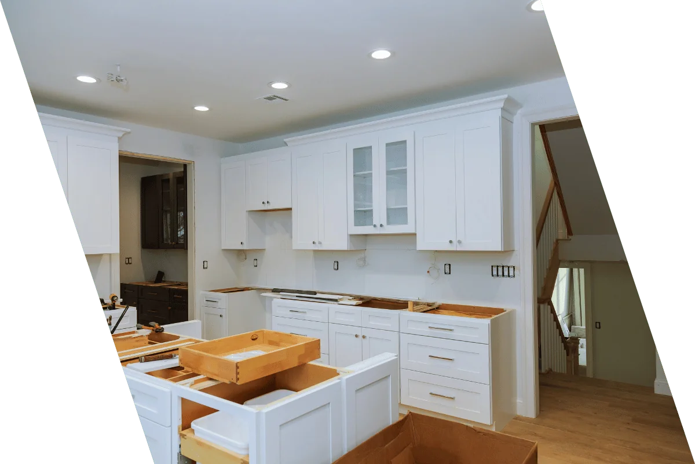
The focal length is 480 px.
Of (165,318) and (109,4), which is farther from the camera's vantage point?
(165,318)

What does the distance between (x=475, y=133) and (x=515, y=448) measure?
241 cm

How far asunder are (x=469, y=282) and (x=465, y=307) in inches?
8.0

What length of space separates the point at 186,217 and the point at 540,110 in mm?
3892

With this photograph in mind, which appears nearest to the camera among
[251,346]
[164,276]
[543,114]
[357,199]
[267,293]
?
[251,346]

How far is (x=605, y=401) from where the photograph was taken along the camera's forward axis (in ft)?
13.0

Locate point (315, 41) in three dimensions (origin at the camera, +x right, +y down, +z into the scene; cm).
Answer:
(-19, -111, 282)

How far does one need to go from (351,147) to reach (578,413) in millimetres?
2822

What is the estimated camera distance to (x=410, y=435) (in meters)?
1.95

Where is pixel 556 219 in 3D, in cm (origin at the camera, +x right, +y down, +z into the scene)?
(257, -15, 596)

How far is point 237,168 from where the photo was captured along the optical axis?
17.5 ft

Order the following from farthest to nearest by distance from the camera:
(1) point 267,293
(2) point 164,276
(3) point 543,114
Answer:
(2) point 164,276
(1) point 267,293
(3) point 543,114

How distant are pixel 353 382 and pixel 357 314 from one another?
2219 millimetres

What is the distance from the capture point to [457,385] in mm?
3441

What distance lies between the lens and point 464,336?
341 centimetres

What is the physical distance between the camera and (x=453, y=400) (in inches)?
136

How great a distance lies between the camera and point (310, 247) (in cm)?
462

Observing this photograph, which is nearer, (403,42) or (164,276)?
(403,42)

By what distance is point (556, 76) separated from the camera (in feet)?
11.5

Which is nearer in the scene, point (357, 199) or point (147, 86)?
point (147, 86)

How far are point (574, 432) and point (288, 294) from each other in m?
2.75

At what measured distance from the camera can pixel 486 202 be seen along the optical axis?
3.53 m

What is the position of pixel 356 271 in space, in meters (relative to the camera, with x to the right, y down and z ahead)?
(0.09, 0.39, 4.71)
